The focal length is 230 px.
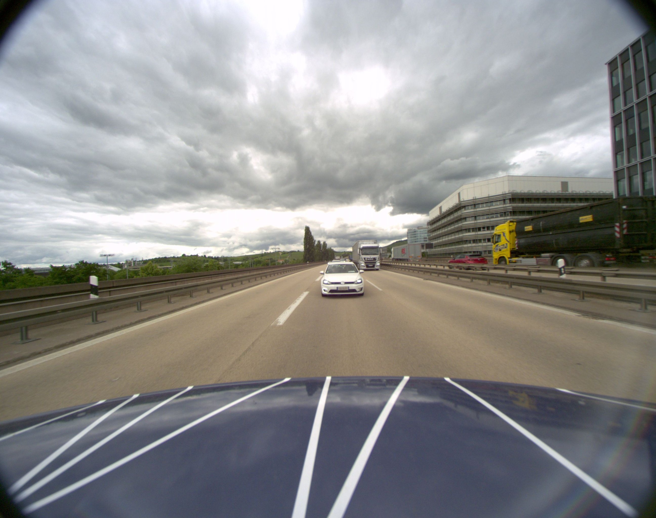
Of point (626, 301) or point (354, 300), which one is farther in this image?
point (354, 300)

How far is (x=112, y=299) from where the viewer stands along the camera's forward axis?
741cm

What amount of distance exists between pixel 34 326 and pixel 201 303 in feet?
15.8

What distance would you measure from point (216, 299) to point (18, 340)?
17.8 ft

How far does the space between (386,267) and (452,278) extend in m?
18.8

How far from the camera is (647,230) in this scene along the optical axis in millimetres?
10230

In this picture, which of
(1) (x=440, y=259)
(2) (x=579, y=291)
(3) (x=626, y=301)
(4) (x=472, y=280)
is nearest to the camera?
(3) (x=626, y=301)

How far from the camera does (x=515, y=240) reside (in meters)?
17.7

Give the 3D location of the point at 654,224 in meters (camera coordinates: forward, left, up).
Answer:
(9.67, -13.65, 1.56)

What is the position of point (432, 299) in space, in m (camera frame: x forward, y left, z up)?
(9.04, -4.05, -1.49)

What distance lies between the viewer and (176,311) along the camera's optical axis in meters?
7.87

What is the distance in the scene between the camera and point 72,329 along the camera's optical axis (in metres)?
5.91

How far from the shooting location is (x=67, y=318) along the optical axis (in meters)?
5.06

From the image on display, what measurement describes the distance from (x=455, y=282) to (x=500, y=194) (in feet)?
286

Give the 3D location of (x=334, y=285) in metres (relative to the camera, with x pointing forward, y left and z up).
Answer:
(9.01, -0.19, -0.92)

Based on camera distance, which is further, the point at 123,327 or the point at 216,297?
the point at 216,297

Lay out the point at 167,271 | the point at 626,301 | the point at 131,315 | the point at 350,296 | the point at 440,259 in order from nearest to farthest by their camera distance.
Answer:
the point at 626,301, the point at 131,315, the point at 350,296, the point at 440,259, the point at 167,271

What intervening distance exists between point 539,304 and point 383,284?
800 cm

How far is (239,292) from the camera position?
12.6 metres

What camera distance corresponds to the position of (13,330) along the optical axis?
13.8 feet

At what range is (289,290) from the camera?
1307cm

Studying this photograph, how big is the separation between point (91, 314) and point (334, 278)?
8.04 metres

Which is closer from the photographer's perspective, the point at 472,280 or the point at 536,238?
the point at 472,280
